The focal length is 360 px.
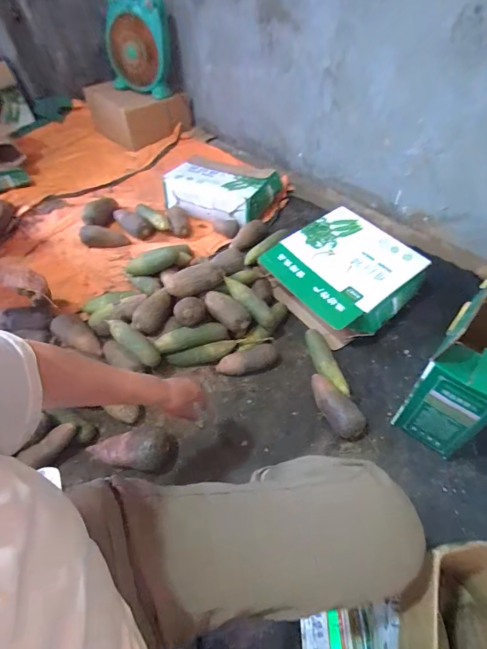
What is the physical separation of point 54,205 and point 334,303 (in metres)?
1.069

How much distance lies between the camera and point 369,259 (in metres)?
0.986

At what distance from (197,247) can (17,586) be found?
1086 mm

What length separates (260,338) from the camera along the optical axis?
3.131 ft

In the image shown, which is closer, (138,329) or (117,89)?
(138,329)

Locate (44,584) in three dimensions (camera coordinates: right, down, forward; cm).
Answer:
(-12.6, 16.5, 22.9)

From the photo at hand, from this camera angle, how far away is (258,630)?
60.1 centimetres

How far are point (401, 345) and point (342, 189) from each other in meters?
0.699

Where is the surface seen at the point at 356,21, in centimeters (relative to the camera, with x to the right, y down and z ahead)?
(31.0, -82.8, 97.1)

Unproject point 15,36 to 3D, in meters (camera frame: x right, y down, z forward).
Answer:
(-0.899, -1.137, 1.458)

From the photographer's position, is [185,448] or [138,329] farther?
[138,329]

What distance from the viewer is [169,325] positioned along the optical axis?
971 mm

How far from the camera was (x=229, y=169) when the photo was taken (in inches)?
51.58

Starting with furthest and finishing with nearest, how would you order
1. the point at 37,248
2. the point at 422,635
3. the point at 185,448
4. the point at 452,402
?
the point at 37,248 → the point at 185,448 → the point at 452,402 → the point at 422,635

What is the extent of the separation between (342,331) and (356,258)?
0.723ft

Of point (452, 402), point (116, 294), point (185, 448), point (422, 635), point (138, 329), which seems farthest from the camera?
point (116, 294)

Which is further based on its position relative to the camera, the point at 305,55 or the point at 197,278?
the point at 305,55

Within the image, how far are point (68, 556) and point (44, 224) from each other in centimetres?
126.1

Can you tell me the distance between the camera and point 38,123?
62.07 inches

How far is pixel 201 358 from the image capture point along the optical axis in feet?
3.038

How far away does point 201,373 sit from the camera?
0.912 metres

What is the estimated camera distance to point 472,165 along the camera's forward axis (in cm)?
100.3

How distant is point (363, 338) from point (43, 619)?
0.888m
